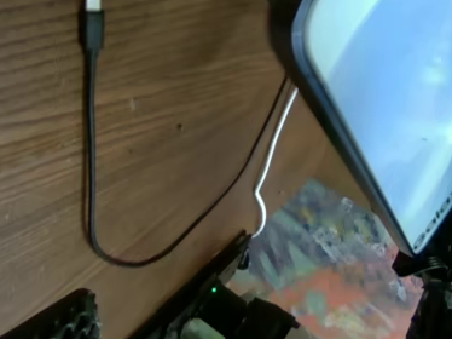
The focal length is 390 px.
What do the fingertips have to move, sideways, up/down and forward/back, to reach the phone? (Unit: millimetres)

Right by 29 mm / up by 65 mm / forward by 13 mm

